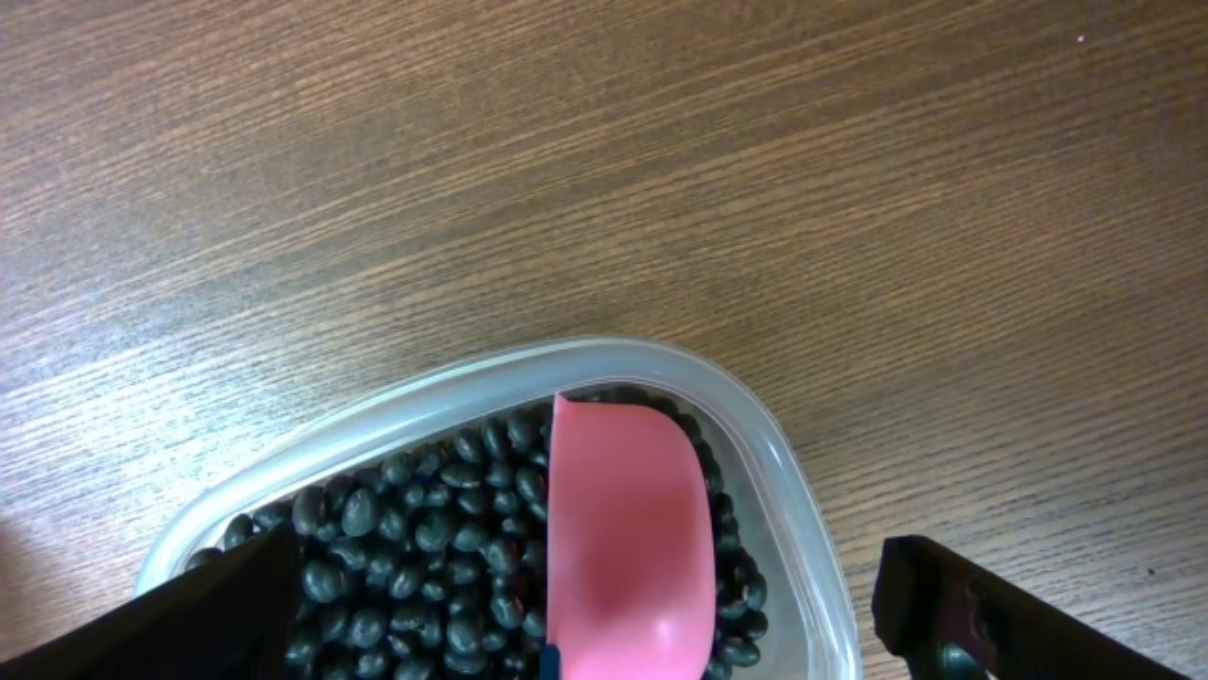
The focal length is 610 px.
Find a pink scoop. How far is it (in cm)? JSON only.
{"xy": [631, 603], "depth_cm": 12.8}
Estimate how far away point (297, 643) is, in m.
0.143
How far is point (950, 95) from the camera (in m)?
0.199
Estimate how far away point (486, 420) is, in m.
0.159
